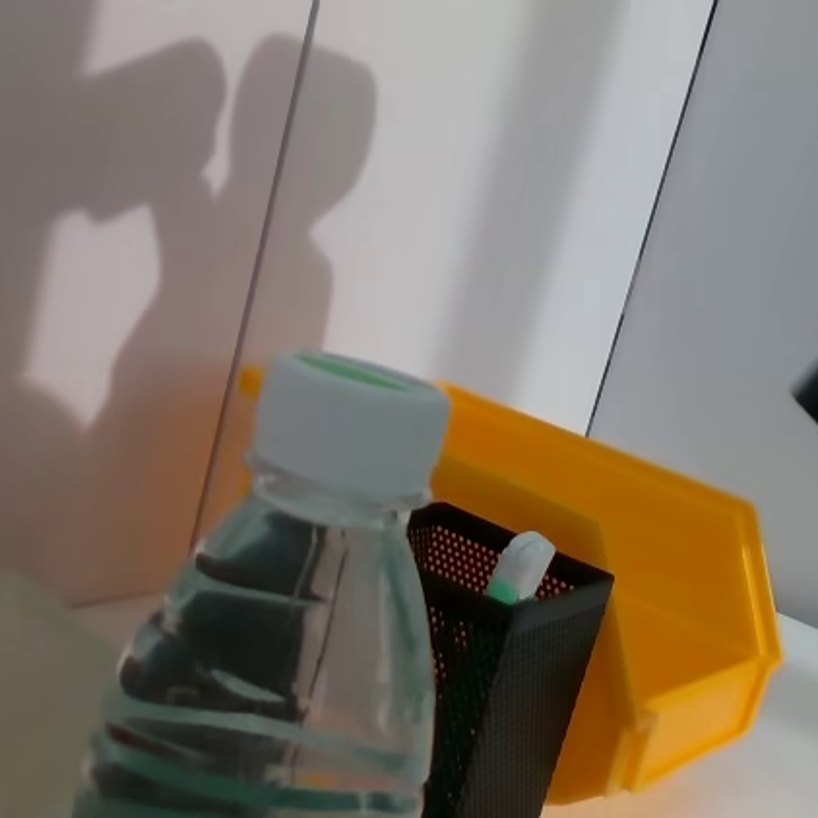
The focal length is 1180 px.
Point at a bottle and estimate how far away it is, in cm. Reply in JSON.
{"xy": [254, 770], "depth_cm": 19.3}
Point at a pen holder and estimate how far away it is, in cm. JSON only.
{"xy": [510, 660], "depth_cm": 33.1}
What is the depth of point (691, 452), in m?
0.874
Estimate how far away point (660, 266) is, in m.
0.872
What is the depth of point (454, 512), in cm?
41.2
